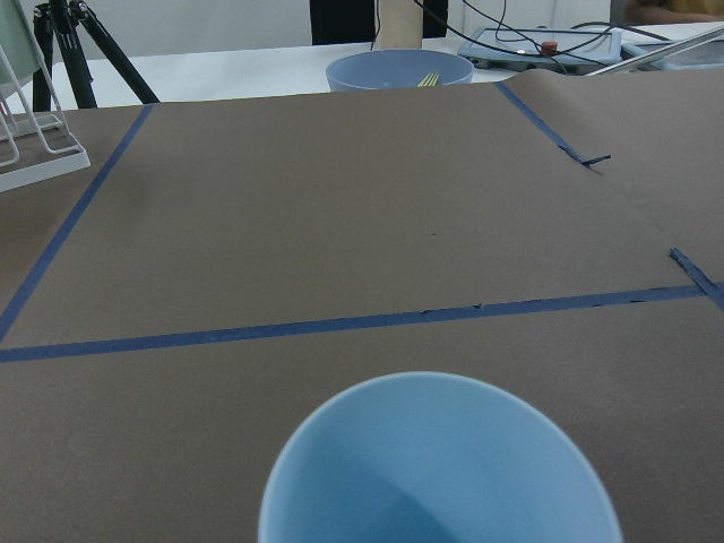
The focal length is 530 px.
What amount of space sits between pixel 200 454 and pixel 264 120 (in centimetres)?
39.4

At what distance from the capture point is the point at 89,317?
0.987ft

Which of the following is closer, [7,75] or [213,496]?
[213,496]

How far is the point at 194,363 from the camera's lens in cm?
26.9

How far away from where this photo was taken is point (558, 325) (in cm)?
28.1

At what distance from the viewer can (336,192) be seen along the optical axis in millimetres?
411

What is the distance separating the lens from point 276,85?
3.190 ft

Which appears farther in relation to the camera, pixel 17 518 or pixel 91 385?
pixel 91 385

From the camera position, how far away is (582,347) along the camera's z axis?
26.7cm

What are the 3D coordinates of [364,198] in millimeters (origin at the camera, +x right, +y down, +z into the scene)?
(2, -58, 401)

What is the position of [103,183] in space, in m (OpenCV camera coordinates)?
(-0.216, -0.076, 0.438)

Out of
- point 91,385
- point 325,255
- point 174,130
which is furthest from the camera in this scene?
point 174,130

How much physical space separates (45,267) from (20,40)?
9.07 inches

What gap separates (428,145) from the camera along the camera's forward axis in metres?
0.477

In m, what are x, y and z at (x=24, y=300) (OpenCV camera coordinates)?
(-0.203, 0.015, 0.315)

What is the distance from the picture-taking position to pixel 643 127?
49.3 centimetres

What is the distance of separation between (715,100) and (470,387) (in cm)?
55.0

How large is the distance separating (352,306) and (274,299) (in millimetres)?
47

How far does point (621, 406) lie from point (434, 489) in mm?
109

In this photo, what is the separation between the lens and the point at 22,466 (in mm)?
224

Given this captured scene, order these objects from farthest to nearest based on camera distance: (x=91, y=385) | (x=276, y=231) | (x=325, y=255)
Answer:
(x=276, y=231), (x=325, y=255), (x=91, y=385)

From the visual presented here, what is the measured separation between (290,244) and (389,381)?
199 mm

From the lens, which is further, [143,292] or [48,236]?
[48,236]
